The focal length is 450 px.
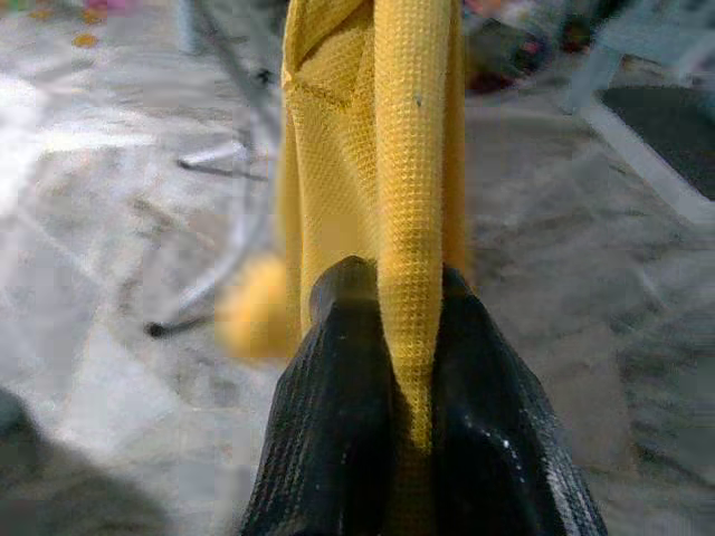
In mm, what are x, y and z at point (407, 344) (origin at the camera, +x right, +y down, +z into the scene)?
(7, 11, 61)

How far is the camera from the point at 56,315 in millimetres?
912

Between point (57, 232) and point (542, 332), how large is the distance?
1.105m

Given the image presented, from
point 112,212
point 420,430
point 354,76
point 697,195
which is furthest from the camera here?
point 112,212

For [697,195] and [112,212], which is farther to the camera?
[112,212]

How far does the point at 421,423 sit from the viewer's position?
60 mm

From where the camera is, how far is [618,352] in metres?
0.923

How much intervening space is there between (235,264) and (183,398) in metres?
0.260

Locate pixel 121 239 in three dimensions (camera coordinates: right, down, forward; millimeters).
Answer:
(-545, -54, 1048)

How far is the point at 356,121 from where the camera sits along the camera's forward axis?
0.305ft

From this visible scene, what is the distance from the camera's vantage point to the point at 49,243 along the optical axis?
102.8 cm

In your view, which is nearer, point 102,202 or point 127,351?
point 127,351

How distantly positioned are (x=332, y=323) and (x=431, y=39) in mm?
42

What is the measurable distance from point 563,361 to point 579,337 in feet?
0.240

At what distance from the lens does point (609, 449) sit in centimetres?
81.6

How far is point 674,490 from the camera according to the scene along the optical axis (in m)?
0.795

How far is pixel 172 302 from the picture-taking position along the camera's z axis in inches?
37.14

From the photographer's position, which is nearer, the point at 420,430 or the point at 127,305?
the point at 420,430

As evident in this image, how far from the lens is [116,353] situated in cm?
86.7

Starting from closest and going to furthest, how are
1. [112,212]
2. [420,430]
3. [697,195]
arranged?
[420,430] → [697,195] → [112,212]

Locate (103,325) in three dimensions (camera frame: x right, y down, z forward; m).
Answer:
(-0.505, 0.124, 0.902)

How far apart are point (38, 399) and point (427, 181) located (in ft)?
3.235

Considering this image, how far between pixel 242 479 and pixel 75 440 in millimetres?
307
